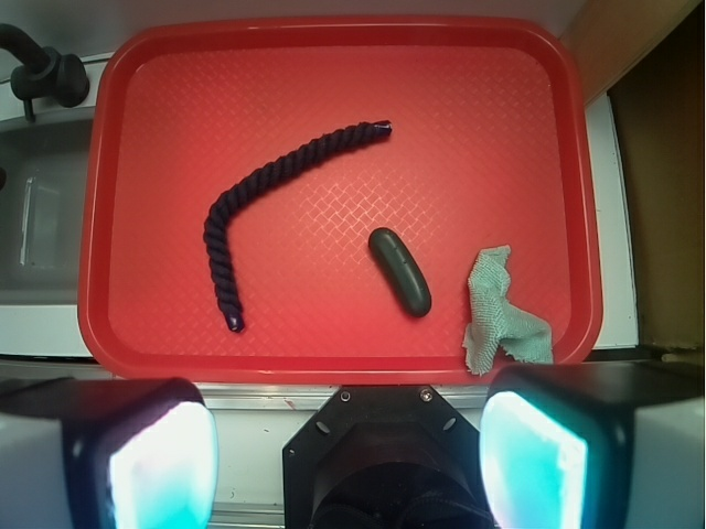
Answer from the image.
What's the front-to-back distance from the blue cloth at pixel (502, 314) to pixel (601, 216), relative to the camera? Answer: With the blue cloth at pixel (502, 314) set to zero depth, pixel (601, 216) sits at 4.1 centimeters.
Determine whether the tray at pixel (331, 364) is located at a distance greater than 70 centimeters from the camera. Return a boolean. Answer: False
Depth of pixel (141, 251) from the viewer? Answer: The camera is separated from pixel (141, 251) by 30.3 centimeters.
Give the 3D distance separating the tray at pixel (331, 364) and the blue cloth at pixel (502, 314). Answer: The distance of the tray at pixel (331, 364) from the blue cloth at pixel (502, 314) is about 13.1 centimeters.
